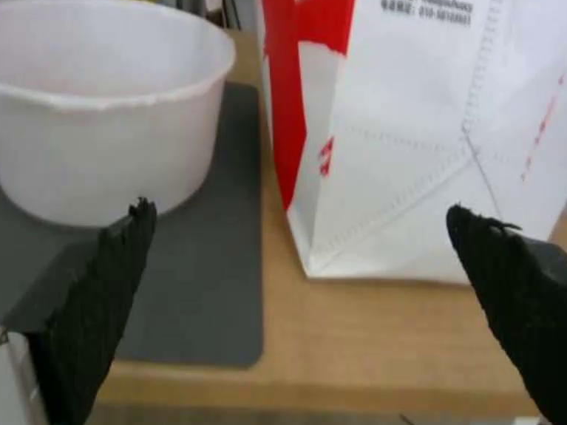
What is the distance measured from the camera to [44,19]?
35.3 cm

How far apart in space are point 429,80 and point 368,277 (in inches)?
4.76

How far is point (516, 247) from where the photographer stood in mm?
95

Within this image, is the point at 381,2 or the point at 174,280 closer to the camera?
the point at 381,2

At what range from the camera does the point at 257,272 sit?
288 millimetres

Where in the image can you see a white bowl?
(86, 96)

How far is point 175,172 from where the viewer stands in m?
0.289

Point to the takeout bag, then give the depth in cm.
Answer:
[437, 111], 23.6 cm

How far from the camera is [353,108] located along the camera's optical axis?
236mm

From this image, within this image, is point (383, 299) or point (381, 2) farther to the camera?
point (383, 299)

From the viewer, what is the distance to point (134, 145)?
0.248 metres

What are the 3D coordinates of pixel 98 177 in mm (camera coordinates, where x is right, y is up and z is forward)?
(-132, 19, 252)

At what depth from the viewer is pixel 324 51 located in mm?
231

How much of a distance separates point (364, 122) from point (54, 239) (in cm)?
24.1

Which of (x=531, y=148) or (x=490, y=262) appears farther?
(x=531, y=148)

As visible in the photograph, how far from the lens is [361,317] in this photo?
0.898 feet

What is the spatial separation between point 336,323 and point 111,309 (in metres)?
0.197

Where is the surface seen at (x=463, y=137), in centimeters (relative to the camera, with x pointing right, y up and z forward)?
(12.1, 3.8, 24.4)

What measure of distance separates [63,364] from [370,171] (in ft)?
0.698
